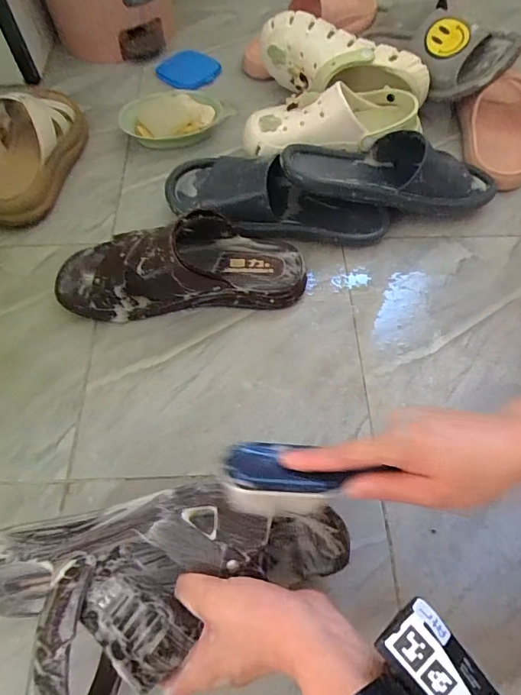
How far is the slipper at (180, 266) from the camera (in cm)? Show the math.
Opposite edges: (54, 285), (303, 261)
Real size parallel to the image plane: about 28.6 cm
Apparent size = sqrt((303 - 54)^2 + (285 - 261)^2) = 250 px
Focal length: about 430 px
Depth = focal length * real size / apparent size = 430 * 28.6 / 250 = 49.2 cm
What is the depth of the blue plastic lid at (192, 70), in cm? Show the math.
Opposite edges: (155, 67), (221, 72)
Real size parallel to the image plane: about 11.4 cm
Apparent size = sqrt((221 - 155)^2 + (72 - 67)^2) = 66 px
Depth = focal length * real size / apparent size = 430 * 11.4 / 66 = 74.3 cm
